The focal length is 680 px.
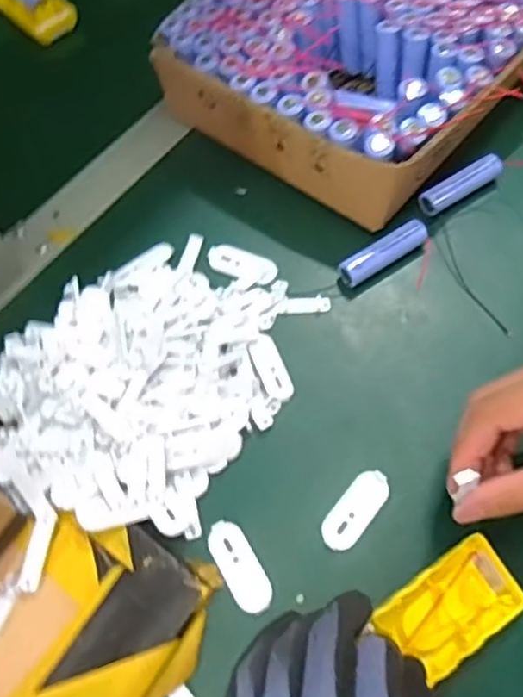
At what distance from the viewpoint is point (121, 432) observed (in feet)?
1.282

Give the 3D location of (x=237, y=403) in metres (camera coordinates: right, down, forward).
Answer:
(-0.014, 0.033, 0.411)

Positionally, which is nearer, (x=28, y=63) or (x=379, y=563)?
(x=379, y=563)

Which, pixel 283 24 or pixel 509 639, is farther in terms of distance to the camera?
pixel 283 24

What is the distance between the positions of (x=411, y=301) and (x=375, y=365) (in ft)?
0.180

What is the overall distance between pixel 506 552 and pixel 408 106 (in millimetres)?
279

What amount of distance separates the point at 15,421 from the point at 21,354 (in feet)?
0.155

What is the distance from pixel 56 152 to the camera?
30.39 inches

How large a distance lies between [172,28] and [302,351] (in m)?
0.259

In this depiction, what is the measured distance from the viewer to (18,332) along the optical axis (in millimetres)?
441

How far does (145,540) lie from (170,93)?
0.326 meters

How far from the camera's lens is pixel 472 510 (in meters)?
0.345

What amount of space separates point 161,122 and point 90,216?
0.322 ft

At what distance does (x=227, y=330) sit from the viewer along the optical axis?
16.83 inches

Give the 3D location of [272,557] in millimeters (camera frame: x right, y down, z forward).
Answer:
(6, 115, 383)

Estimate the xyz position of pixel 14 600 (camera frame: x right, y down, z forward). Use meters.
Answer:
(-0.129, 0.131, 0.364)

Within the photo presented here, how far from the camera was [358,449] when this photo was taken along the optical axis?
412 millimetres

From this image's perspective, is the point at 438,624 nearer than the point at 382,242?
Yes

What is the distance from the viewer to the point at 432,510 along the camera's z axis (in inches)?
15.64

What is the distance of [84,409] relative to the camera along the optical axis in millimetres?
394

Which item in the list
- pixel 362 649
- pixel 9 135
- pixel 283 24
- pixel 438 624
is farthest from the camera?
pixel 9 135

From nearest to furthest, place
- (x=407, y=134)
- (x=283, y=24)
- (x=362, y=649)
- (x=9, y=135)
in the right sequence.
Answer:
(x=362, y=649) < (x=407, y=134) < (x=283, y=24) < (x=9, y=135)

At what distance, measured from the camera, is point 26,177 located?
0.729 m
